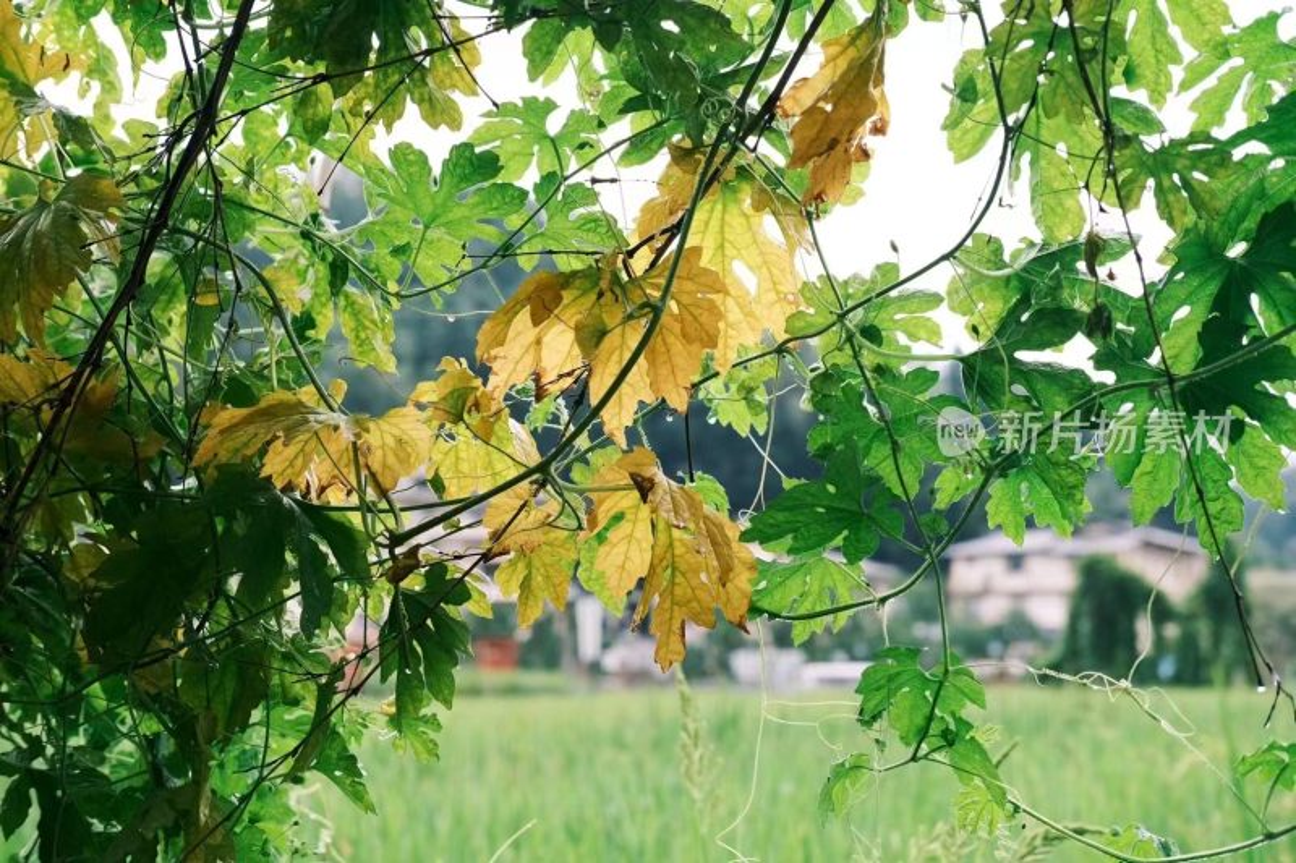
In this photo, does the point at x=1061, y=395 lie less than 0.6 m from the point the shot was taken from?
No.

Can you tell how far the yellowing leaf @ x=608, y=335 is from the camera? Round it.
Roughly 0.90 m.

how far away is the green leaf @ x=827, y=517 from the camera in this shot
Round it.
Roughly 1.01 m.

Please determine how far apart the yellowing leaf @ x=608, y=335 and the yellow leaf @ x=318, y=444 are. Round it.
Roughly 0.17 m.

